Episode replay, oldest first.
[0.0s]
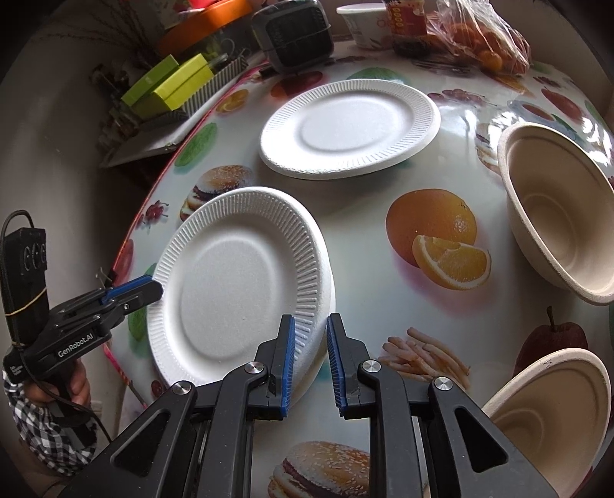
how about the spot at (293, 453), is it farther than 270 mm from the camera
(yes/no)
No.
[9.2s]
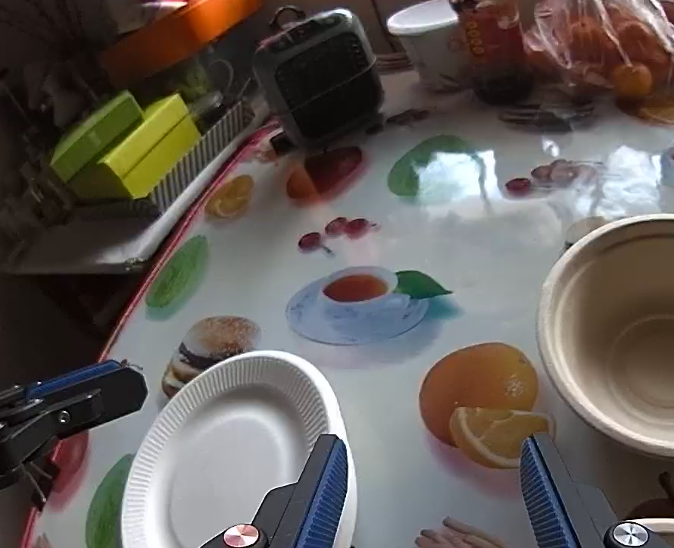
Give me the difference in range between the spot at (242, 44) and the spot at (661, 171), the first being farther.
Approximately 443 mm.
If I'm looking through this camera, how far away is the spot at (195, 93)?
Approximately 700 mm.
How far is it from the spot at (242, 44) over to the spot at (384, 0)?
Approximately 244 mm.
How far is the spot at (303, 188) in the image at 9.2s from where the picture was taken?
Approximately 455 mm.
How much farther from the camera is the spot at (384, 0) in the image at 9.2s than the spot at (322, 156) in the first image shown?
468 mm.
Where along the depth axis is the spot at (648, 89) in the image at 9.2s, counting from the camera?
Approximately 333 mm.
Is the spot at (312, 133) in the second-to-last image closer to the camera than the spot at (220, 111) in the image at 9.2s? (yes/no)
Yes.
